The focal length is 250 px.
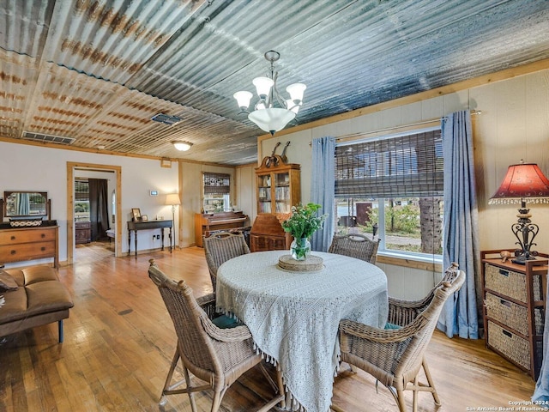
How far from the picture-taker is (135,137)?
4891 millimetres

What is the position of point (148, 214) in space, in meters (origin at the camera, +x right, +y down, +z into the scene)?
(-3.34, 0.22, 6.68)

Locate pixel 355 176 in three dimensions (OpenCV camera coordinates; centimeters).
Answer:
(111, -40, 343)

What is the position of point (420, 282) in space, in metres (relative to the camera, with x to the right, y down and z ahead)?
(1.70, 0.89, 2.92)

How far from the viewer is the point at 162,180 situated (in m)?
6.93

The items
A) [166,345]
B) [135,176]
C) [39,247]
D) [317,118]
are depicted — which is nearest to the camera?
[166,345]

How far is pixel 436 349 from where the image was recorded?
7.49ft

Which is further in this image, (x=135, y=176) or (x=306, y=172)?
(x=135, y=176)

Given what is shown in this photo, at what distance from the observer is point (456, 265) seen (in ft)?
4.91

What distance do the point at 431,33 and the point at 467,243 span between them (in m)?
1.91

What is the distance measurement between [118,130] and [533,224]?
18.7 feet

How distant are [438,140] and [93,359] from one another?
3.99 metres

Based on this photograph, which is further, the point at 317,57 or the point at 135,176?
the point at 135,176

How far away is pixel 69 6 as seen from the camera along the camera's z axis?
5.38 feet

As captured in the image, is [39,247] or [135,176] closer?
[39,247]

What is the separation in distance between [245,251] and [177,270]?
2.69 metres

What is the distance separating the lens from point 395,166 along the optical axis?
310 centimetres

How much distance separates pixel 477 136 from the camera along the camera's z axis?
8.41ft

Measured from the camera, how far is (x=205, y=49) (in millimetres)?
2100

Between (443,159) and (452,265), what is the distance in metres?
1.65

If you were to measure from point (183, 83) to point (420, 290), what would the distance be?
3540mm

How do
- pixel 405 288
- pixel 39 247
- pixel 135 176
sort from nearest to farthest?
pixel 405 288 < pixel 39 247 < pixel 135 176

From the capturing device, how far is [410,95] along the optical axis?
2.97 m
